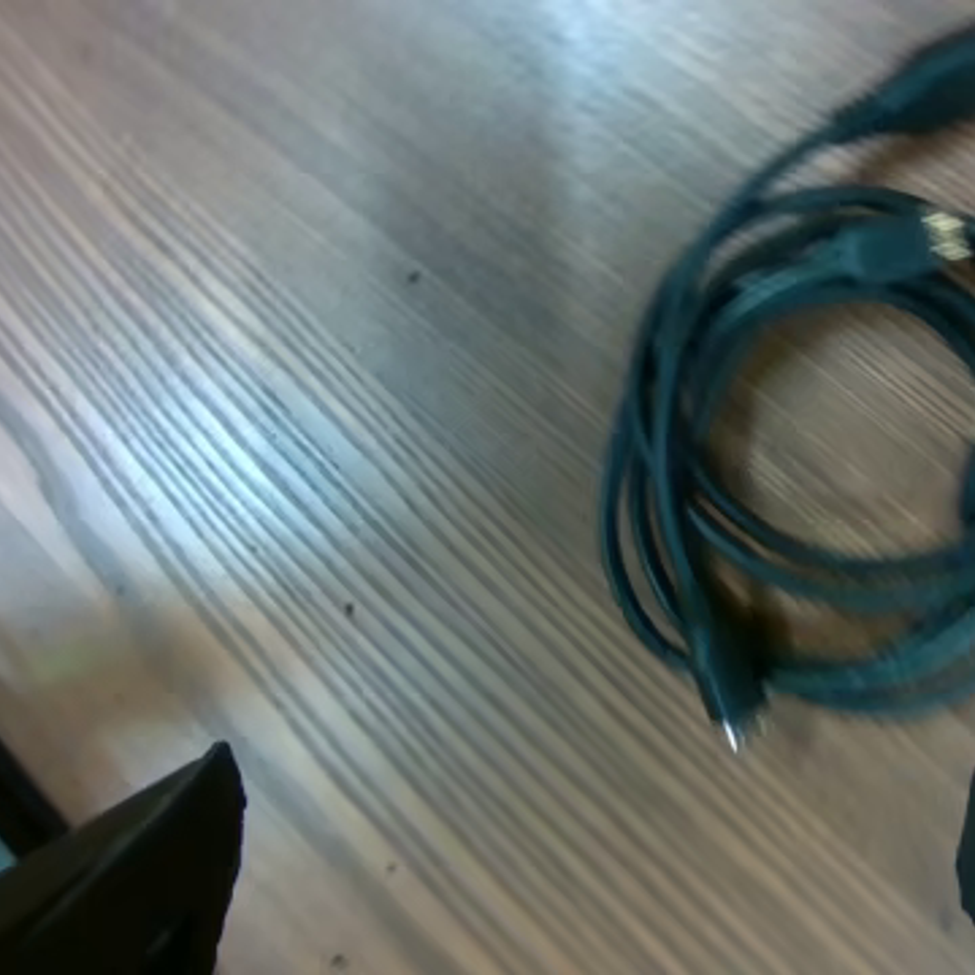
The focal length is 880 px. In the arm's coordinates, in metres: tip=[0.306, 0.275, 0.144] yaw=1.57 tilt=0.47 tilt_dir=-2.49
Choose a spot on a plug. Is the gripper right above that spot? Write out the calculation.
Plug: at (962, 77)
Where the gripper would land: (778, 590)
Offset right in the image ≈ 0.042 m
Offset up in the image ≈ 0.127 m
Image right, in the arm's axes = (cos(yaw), sin(yaw)) = (cos(1.57), sin(1.57)) = (0.001, 1.000)
Image up, in the arm's axes = (-sin(yaw), cos(yaw)) = (-1.000, 0.001)
Move = offset right × image right + offset up × image up = 0.042 × (0.001, 1.000) + 0.127 × (-1.000, 0.001) = (-0.127, 0.042) m
Target = tip + move = (0.306, 0.275) + (-0.127, 0.042) = (0.179, 0.317) m
Length of the move = √((-0.127)² + 0.042²) = 0.134 m
Lined up (within 0.02 m)? 0.134 ≥ 0.02, so no
